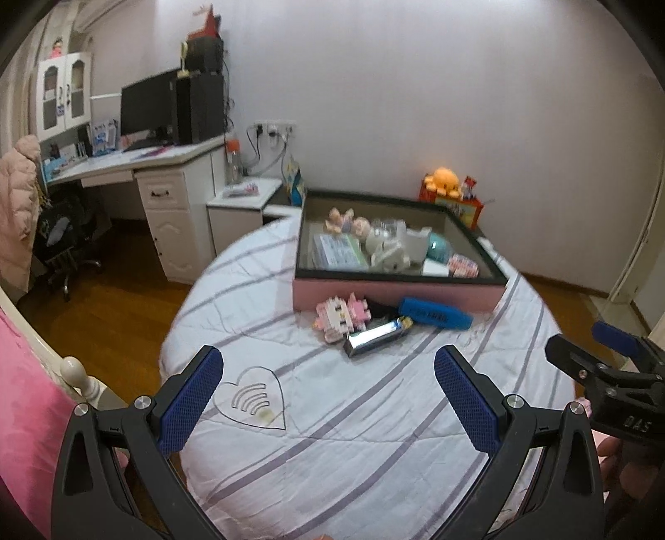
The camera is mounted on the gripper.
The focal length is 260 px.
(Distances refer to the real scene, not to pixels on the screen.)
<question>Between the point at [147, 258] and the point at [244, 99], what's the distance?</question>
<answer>approx. 119.7 centimetres</answer>
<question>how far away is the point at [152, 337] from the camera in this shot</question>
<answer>approx. 100.5 centimetres</answer>
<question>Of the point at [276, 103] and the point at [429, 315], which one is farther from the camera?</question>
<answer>the point at [276, 103]</answer>
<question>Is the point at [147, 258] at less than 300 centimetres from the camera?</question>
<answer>yes</answer>
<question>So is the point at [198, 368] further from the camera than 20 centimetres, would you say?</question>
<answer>no</answer>
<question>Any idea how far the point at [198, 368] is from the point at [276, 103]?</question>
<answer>approx. 144.0 centimetres</answer>
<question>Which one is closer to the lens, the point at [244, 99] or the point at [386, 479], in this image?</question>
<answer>the point at [386, 479]</answer>
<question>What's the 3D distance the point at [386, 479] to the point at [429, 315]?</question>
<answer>approx. 18.3 centimetres</answer>
